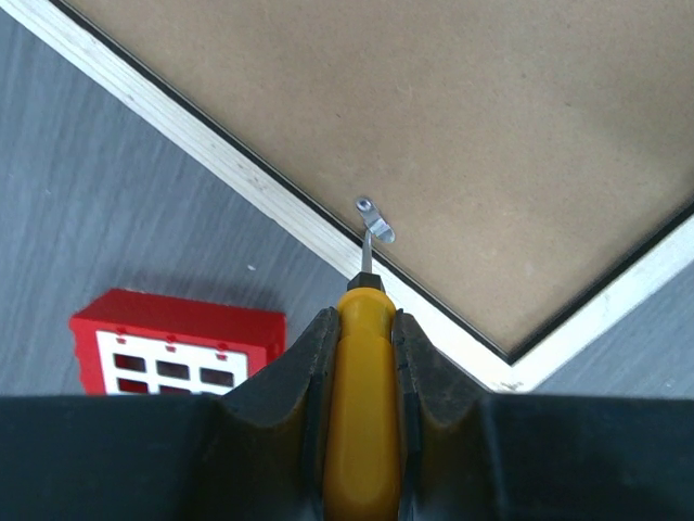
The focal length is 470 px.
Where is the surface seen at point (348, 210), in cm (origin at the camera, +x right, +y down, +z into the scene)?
(0.1, -2.2, 20.7)

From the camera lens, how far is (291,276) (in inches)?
9.16

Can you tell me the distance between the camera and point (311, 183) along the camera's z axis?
0.674 feet

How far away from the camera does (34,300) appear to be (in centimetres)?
26.7

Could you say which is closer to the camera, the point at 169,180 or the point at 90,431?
the point at 90,431

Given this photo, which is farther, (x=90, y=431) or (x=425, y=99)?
(x=425, y=99)

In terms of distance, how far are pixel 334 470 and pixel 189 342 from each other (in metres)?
0.151

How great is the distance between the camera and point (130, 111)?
214 millimetres

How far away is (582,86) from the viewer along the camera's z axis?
16.9 cm

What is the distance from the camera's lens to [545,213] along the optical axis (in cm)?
19.0

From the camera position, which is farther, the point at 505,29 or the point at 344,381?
the point at 505,29

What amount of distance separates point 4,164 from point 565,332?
10.90 inches

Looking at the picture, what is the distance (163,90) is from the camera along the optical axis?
7.56 inches

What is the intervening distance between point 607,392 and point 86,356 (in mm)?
258

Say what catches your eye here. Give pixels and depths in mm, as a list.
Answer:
- metal clip (375, 220): 202 mm
- yellow-handled screwdriver (365, 413): 98 mm
- board (519, 119): 177 mm

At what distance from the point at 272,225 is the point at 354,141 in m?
0.058

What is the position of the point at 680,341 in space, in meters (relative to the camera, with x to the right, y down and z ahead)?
(0.156, 0.038, 0.210)

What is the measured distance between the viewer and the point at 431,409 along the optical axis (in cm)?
6.9
